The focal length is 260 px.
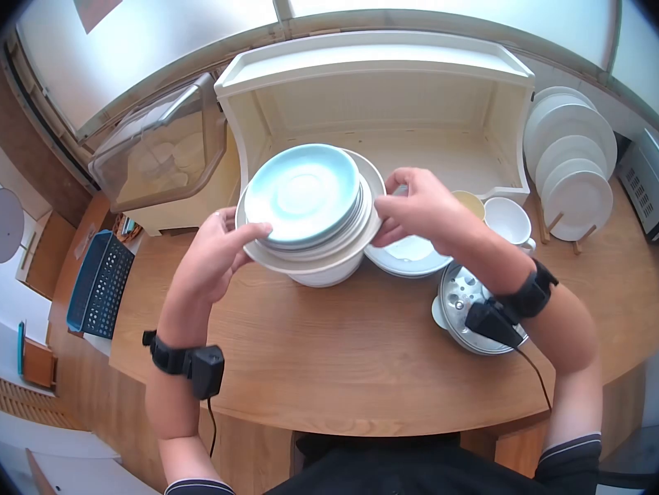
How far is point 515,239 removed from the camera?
1.252 ft

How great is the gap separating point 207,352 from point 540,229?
61.7cm

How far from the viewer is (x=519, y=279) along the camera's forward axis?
181mm

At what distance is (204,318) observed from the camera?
0.791 feet

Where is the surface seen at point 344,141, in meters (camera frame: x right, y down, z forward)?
(0.038, -0.269, 0.607)

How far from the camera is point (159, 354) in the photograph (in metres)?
0.203

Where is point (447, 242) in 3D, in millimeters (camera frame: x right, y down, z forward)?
(104, -4, 209)

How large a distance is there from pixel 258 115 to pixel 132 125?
288 millimetres

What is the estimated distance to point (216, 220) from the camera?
26.5 centimetres

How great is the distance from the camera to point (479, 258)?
0.196 metres

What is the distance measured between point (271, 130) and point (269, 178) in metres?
0.358

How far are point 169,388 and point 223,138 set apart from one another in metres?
0.430

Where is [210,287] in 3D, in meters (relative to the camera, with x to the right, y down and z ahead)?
(-0.117, 0.039, 0.229)

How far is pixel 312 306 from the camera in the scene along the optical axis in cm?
41.4

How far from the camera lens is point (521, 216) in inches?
14.66

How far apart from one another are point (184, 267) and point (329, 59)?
0.361 metres

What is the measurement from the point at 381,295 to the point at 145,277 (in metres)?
0.528

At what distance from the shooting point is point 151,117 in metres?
0.321
